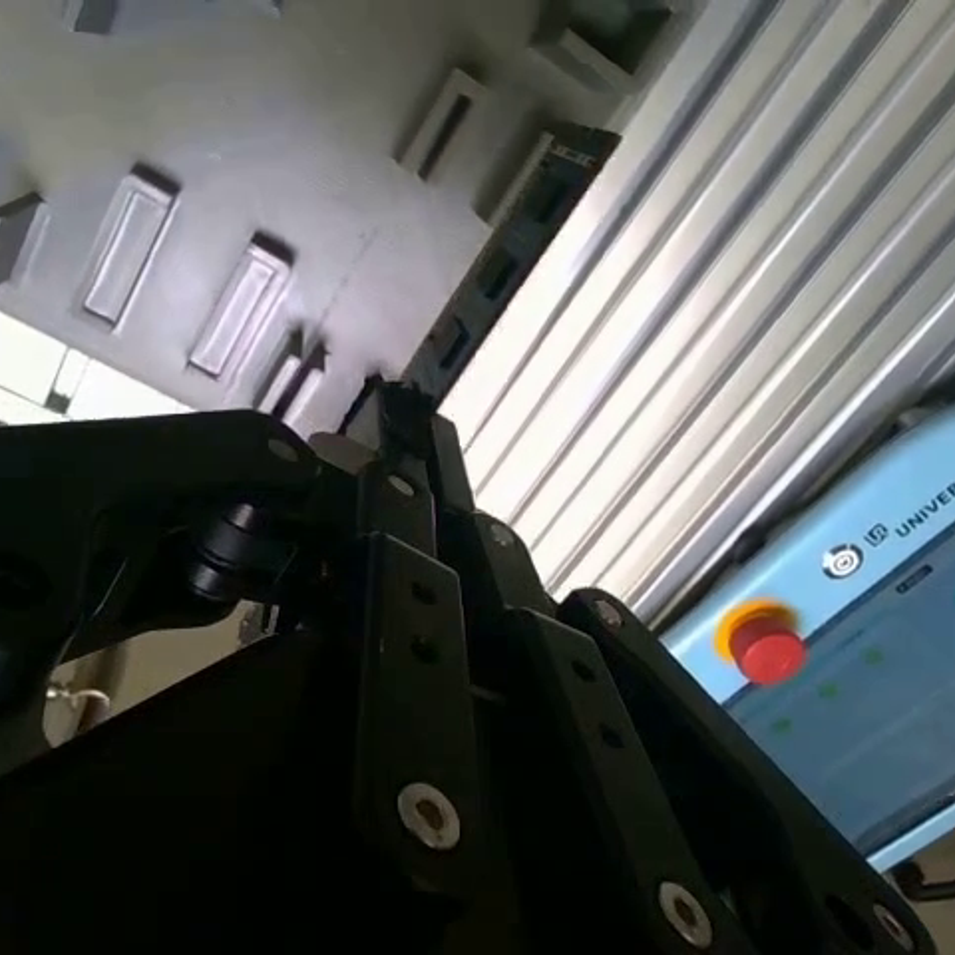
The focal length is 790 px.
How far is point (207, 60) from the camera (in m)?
0.260
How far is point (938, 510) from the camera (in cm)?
33.0
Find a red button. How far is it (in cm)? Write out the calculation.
Location: (766, 647)
Endpoints: (746, 622), (788, 677)
Size in pixels = sqrt((788 - 746)**2 + (677 - 622)**2) = 69 px
Physical size ~ 3.0 cm
Depth = focal length * physical size / size in pixels = 790 * 3.0 / 69 = 34.3 cm
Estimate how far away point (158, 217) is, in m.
0.276
